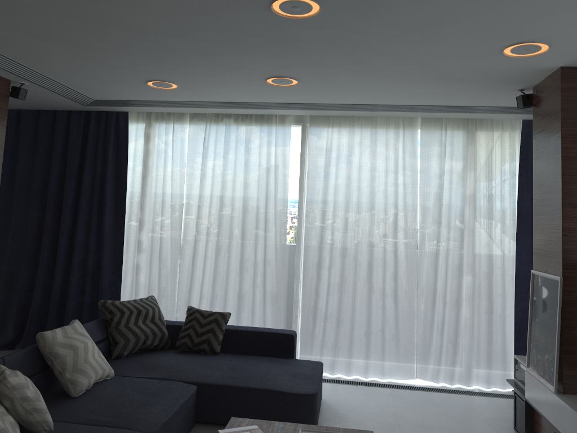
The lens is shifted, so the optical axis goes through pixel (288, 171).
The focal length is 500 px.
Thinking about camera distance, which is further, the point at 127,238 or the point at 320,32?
the point at 127,238

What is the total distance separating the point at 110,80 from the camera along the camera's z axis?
4.11 m

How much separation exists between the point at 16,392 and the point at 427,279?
11.8ft

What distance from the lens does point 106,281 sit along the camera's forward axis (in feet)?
16.9

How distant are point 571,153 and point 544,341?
1240mm

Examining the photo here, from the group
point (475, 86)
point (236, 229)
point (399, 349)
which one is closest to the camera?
point (475, 86)

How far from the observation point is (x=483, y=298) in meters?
4.74

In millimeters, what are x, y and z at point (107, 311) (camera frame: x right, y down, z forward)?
(-1483, 1144, 4087)

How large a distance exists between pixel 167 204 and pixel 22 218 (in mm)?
1596

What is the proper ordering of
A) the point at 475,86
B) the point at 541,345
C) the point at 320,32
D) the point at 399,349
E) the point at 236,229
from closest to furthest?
the point at 320,32 → the point at 541,345 → the point at 475,86 → the point at 399,349 → the point at 236,229

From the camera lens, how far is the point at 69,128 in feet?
17.9

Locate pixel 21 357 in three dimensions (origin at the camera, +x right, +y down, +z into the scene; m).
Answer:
(-1.62, 1.12, 3.01)

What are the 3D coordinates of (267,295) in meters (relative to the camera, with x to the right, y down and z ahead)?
(-0.21, 1.24, 5.01)

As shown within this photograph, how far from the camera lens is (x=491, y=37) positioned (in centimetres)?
280

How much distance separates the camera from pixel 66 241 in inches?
207

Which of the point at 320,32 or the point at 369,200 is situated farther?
the point at 369,200

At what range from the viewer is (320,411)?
3.90 meters

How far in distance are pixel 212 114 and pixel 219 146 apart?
0.35 metres

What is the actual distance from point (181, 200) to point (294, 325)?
1.73m

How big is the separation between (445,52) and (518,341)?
3039 millimetres

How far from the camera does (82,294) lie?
5.20 metres

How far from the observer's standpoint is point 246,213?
16.7 ft

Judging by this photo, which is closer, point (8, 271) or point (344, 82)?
point (344, 82)
